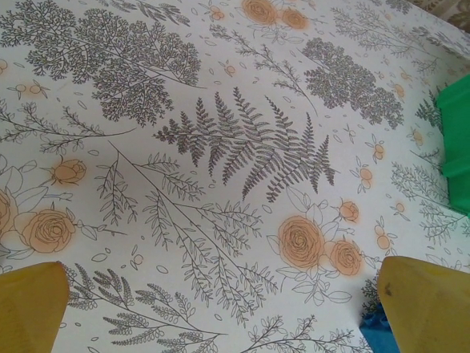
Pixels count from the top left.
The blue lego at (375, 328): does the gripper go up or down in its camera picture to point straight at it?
down
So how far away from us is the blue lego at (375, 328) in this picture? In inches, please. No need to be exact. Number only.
8
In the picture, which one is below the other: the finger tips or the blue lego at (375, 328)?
the blue lego at (375, 328)
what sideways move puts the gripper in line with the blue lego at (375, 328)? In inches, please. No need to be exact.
4 right
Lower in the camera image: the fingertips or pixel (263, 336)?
pixel (263, 336)
